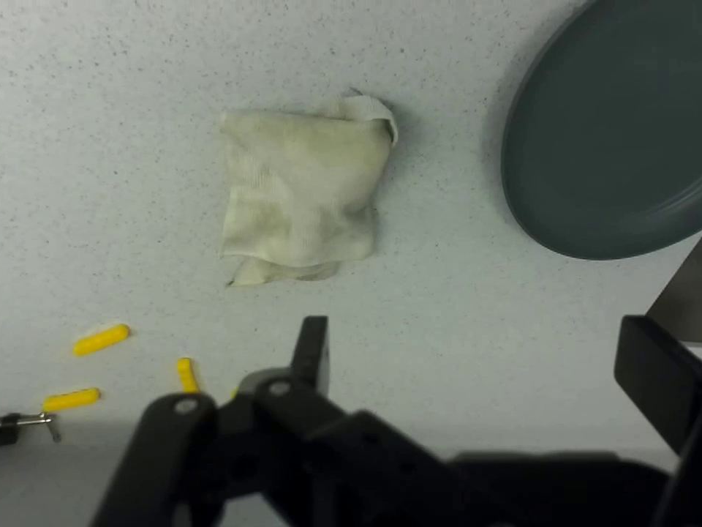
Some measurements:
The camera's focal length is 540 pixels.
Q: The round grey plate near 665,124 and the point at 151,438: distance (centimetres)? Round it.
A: 45
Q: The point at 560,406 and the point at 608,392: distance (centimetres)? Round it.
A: 6
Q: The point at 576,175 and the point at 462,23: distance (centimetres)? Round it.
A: 16
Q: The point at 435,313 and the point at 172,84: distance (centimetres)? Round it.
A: 32
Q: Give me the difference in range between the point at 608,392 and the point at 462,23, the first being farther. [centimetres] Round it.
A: 28
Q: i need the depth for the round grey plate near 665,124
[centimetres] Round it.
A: 42
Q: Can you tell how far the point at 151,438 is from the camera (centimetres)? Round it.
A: 10
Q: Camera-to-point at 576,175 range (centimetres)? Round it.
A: 44
